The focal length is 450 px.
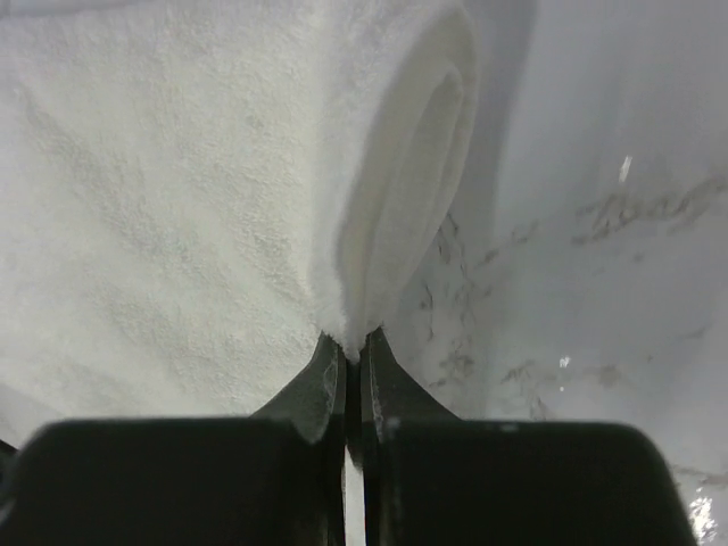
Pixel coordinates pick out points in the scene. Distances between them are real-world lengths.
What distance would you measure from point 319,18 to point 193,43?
0.170 ft

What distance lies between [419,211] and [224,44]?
0.294 ft

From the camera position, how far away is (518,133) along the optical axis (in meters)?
0.13

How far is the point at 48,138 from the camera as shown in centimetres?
20.9

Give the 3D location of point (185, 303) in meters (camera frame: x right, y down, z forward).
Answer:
(-0.085, 0.014, 0.215)

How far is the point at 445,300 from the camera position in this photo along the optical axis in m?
0.16

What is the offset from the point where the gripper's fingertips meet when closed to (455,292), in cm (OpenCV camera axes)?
(3.4, -1.4, 0.5)

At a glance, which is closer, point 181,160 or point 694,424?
point 694,424

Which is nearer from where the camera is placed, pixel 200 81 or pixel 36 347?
pixel 200 81

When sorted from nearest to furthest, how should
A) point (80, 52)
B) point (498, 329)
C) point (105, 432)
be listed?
1. point (105, 432)
2. point (498, 329)
3. point (80, 52)

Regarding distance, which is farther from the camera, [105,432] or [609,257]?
[609,257]

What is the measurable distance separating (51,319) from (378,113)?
25.6cm

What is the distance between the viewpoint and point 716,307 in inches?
4.85

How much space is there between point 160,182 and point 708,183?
19.3 cm

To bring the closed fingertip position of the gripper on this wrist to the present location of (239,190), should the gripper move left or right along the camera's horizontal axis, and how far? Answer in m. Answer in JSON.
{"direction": "left", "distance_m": 0.046}

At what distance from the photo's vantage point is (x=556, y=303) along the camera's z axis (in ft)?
0.46

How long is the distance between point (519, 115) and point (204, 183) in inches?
4.83

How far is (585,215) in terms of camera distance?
0.420 ft

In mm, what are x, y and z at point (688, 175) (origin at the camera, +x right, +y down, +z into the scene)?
(85, -26, 114)

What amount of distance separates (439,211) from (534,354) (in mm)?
59

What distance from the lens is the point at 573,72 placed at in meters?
0.12

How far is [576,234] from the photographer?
13.1 centimetres

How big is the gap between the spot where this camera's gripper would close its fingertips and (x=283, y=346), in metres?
0.06

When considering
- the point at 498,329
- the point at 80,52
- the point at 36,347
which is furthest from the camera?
the point at 36,347

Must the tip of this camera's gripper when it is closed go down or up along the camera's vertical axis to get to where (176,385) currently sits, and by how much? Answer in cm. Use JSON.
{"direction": "down", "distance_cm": 4.1}

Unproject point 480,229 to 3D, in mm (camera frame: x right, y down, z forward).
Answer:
(38, -14, 142)

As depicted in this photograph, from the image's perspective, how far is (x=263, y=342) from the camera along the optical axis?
20.3 centimetres
